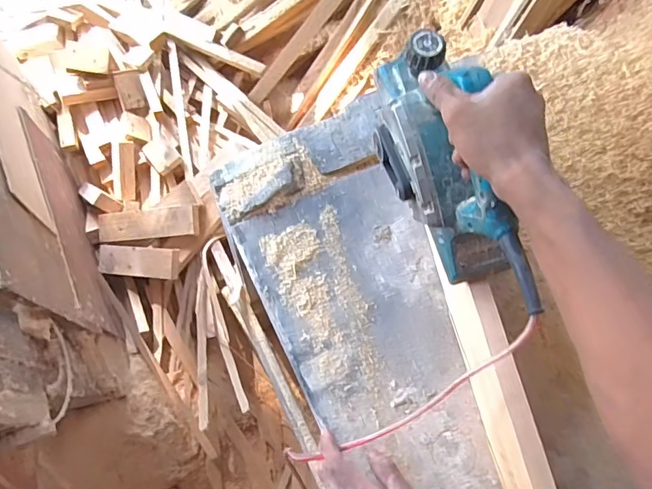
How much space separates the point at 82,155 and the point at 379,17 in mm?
825

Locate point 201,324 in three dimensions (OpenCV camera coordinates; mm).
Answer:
(-277, 179, 1072)

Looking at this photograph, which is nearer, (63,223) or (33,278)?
(33,278)

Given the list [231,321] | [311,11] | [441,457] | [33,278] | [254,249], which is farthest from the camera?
[311,11]

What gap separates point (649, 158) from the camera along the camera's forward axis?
0.605m

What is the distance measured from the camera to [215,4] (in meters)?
1.403

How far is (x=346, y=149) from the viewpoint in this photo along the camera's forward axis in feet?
2.107

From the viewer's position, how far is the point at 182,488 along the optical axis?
1046mm

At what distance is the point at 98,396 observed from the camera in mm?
900

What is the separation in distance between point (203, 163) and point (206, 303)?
36.1 centimetres

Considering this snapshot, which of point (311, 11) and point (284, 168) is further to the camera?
point (311, 11)

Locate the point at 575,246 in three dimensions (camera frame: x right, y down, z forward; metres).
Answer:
(0.166, 0.001, 0.319)

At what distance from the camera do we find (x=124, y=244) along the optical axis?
110.0 centimetres

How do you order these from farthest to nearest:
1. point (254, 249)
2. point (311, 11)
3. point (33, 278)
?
1. point (311, 11)
2. point (33, 278)
3. point (254, 249)

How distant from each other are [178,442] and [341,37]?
3.376 feet

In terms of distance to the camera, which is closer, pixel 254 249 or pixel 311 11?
pixel 254 249

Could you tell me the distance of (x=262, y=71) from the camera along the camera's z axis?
1.266 metres

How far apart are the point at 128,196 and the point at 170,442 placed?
586mm

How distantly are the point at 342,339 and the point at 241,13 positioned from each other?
1144 mm

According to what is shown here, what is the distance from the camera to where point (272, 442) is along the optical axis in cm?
114.9

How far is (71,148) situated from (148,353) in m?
0.574

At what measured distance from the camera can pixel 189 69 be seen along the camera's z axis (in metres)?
1.330

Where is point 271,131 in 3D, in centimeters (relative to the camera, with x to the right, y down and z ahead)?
(-14.2, -29.6, 125.8)
